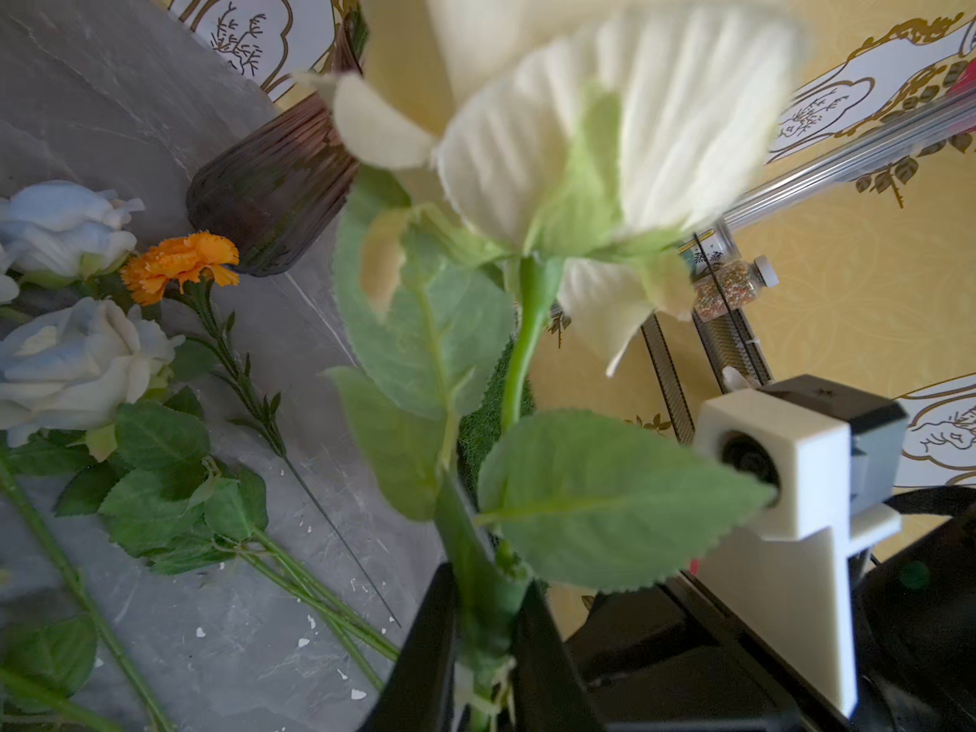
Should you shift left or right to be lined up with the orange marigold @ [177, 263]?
left
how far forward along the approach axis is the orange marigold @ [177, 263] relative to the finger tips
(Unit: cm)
22.0 cm
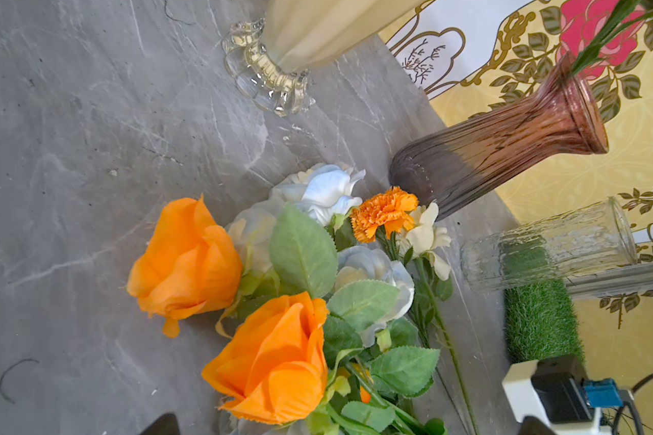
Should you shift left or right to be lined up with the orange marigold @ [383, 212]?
right
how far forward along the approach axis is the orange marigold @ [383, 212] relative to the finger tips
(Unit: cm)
26.0 cm
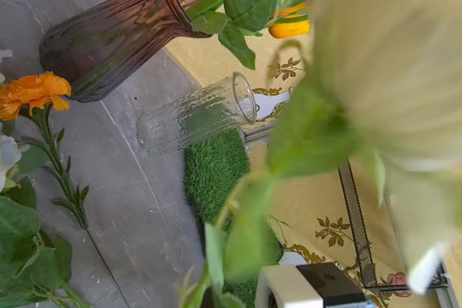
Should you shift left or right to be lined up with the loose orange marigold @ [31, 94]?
left
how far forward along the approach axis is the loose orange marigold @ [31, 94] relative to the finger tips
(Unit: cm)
21.9 cm
